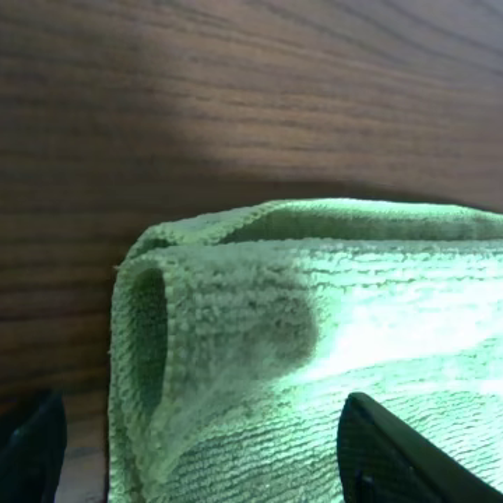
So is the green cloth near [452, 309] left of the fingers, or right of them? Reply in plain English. For the green cloth, it's right.
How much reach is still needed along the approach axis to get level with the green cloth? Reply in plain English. Around 4.6 cm forward.
